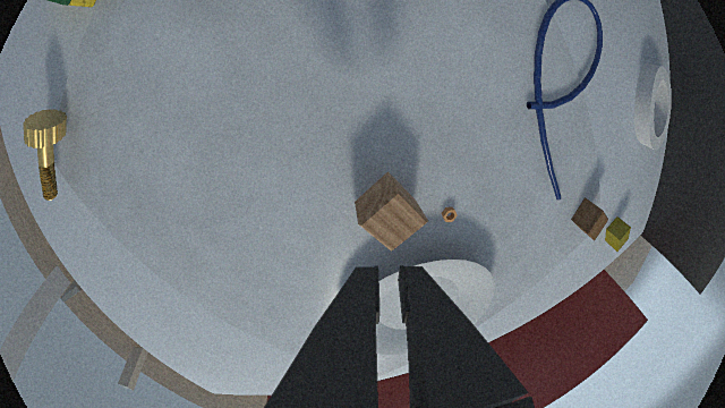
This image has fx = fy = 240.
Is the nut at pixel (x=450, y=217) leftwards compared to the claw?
no
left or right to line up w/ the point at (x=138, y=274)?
left
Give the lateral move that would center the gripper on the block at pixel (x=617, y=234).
33.9 centimetres to the right
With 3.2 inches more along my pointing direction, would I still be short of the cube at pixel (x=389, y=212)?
no
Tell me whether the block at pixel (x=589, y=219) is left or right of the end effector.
right
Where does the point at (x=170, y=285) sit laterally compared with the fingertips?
20.1 centimetres to the left
